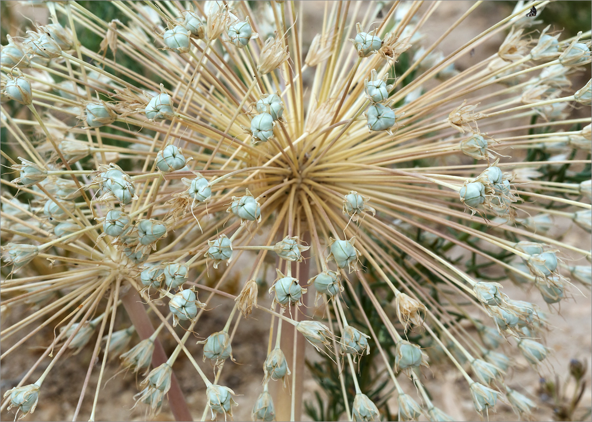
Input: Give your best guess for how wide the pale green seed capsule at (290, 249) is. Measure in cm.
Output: 0.7 cm
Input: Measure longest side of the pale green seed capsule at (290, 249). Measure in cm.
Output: 1.0 cm
